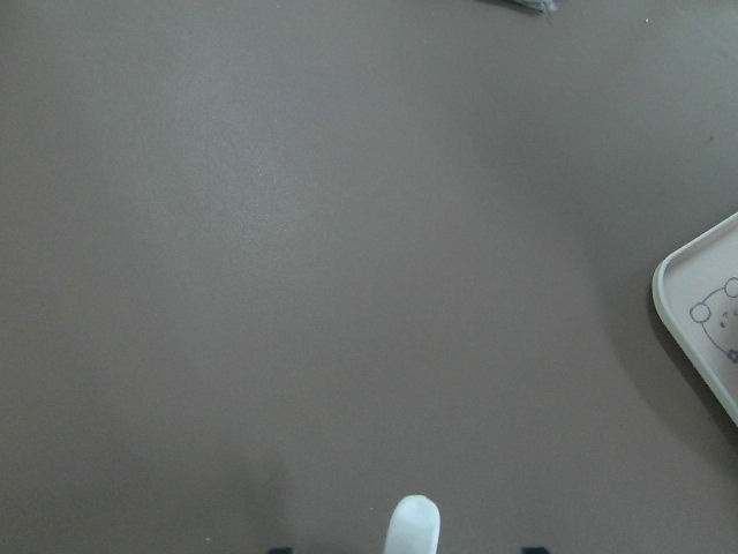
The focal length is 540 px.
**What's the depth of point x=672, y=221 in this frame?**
15 inches

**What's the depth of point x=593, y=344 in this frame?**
12 inches

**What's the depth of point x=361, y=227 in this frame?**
12 inches

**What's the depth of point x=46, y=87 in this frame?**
11 inches

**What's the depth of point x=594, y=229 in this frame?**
14 inches

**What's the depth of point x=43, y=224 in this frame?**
10 inches

